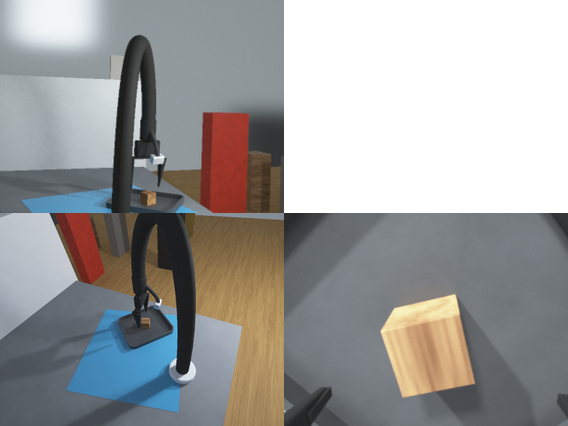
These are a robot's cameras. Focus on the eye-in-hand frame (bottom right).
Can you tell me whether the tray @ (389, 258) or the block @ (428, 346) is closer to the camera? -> the block
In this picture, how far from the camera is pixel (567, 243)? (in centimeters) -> 12.3 centimeters
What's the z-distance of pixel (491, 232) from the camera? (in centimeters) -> 12.3 centimeters
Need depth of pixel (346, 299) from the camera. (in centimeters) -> 13.9 centimeters
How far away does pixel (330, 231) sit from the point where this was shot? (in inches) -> 5.0 inches
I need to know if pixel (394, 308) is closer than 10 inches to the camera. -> yes
